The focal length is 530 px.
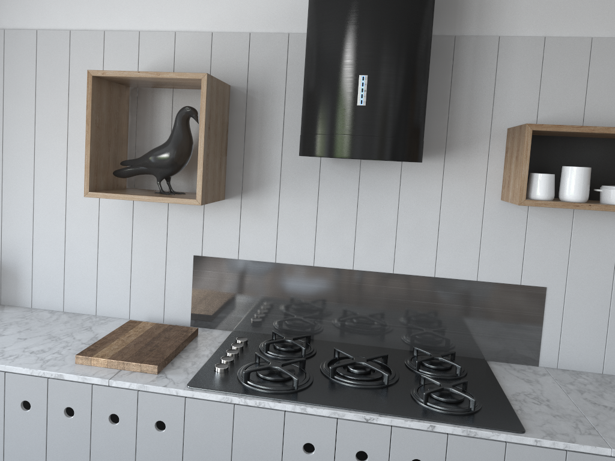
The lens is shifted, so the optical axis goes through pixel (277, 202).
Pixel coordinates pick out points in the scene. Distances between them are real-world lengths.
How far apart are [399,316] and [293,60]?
106 centimetres

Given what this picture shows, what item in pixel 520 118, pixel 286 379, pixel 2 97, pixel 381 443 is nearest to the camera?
pixel 381 443

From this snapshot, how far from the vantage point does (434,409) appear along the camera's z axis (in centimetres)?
155

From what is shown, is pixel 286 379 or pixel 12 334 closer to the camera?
pixel 286 379

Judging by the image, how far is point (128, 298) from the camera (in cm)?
223

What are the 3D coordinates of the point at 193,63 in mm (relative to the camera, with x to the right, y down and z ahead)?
(-332, -549, 2109)

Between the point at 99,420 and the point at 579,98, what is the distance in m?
1.94

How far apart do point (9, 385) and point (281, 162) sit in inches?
47.6

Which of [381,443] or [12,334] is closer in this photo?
[381,443]

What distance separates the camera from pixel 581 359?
193 centimetres

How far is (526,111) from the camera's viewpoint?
1.90 m

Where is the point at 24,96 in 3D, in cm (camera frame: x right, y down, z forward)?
(-107, -45, 225)

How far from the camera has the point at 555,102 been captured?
1881 millimetres

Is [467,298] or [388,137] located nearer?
[388,137]

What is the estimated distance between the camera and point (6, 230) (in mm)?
2317

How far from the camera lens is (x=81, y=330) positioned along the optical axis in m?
2.08

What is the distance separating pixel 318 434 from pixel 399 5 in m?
1.28

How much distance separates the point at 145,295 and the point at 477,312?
51.9 inches

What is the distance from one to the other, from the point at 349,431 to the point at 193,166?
115 centimetres

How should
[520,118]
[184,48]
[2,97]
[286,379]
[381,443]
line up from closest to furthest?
[381,443]
[286,379]
[520,118]
[184,48]
[2,97]

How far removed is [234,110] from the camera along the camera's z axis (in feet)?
6.87

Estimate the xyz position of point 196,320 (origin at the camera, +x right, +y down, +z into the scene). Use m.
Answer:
(-0.33, 0.49, 2.19)

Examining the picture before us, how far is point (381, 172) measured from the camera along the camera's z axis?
79.1 inches
